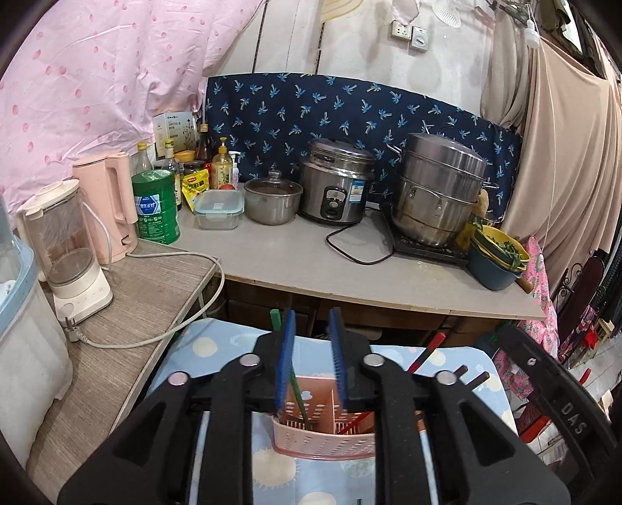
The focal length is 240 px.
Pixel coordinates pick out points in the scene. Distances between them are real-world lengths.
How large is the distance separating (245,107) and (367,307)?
0.897m

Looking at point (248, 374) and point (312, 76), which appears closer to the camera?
point (248, 374)

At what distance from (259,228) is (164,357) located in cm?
46.1

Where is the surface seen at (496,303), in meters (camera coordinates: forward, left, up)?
(0.547, -0.553, -0.156)

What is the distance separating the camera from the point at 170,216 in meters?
0.532

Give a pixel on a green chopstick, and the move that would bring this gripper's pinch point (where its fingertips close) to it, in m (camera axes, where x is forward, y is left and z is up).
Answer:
(302, 404), offset (0.097, 0.010, -0.135)

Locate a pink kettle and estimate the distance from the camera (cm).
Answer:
(109, 202), 35.7 cm

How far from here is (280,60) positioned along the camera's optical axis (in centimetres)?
79.4

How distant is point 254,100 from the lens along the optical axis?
2.694 ft

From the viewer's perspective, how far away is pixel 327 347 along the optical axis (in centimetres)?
42.0

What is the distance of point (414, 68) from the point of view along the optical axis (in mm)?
753

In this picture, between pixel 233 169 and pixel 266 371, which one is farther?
pixel 233 169

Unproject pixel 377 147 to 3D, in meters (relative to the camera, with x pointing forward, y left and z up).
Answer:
(0.872, -0.262, 0.420)

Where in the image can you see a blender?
(66, 249)

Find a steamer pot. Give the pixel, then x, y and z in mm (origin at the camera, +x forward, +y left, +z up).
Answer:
(439, 190), at (578, -351, 171)

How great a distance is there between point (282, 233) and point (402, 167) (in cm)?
41.7

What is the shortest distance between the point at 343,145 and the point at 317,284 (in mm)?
450

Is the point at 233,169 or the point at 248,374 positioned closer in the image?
the point at 248,374

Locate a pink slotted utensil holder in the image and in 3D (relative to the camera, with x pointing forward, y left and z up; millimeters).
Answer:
(322,443), at (191, -11, -200)

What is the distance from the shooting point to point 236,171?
91.5cm

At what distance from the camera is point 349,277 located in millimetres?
566

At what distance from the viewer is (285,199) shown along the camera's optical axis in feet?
2.290

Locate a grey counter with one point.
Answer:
[311,256]
